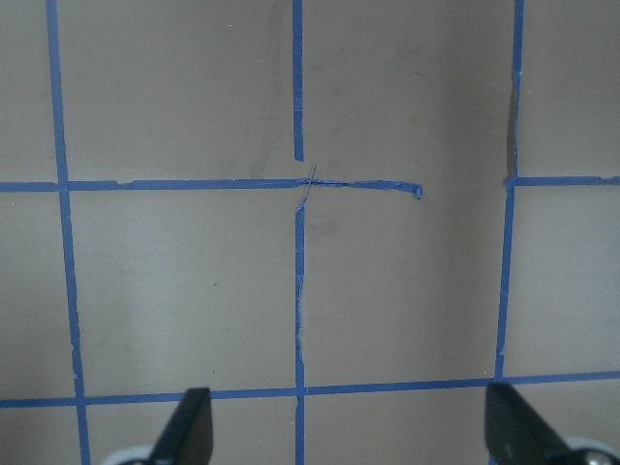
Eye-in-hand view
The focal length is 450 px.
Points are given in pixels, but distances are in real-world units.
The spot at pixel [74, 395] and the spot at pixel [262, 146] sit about 342 millimetres from each other.
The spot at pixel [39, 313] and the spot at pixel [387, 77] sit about 448 millimetres from each other.
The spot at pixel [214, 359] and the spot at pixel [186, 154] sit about 227 millimetres from each other.
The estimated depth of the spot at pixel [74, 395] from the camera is 493 millimetres.
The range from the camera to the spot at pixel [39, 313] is 479 millimetres.
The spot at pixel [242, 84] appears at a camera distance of 466 millimetres.
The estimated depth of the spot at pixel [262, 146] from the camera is 476 millimetres.
